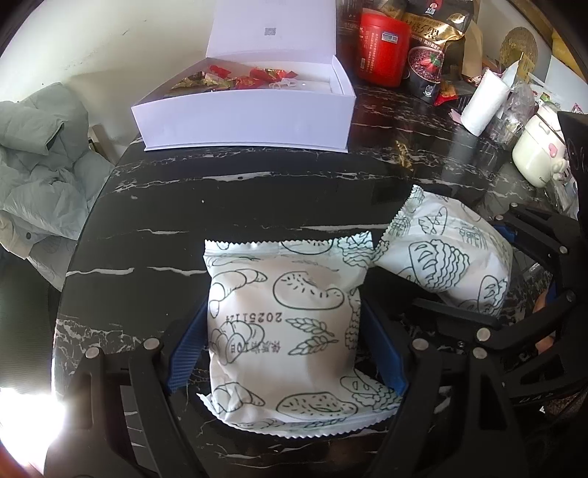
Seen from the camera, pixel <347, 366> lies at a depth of 3 inches.
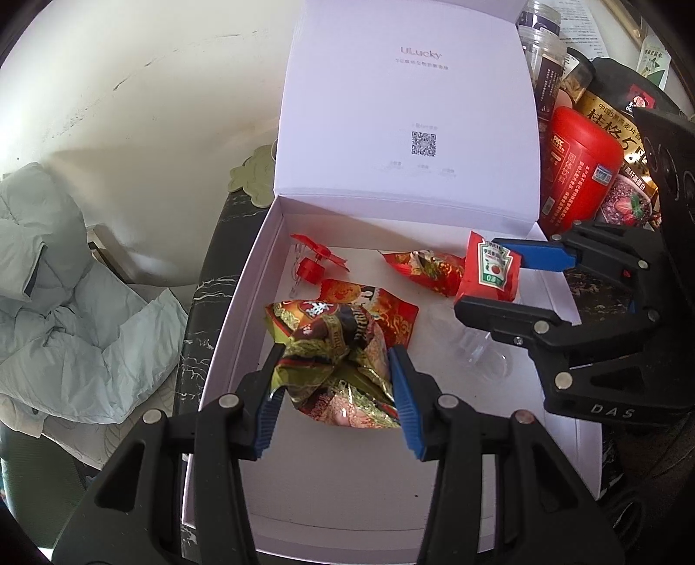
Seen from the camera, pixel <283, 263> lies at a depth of 8 inches.
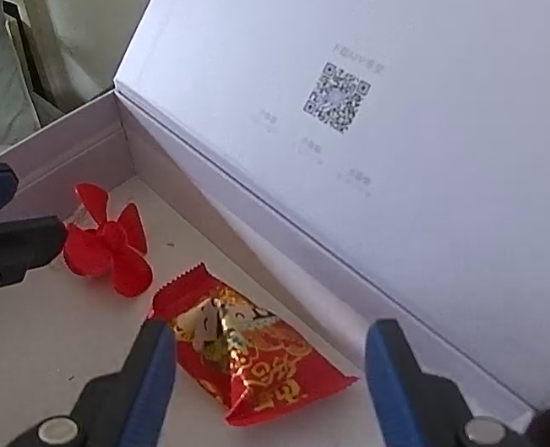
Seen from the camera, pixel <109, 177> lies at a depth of 10 inches.
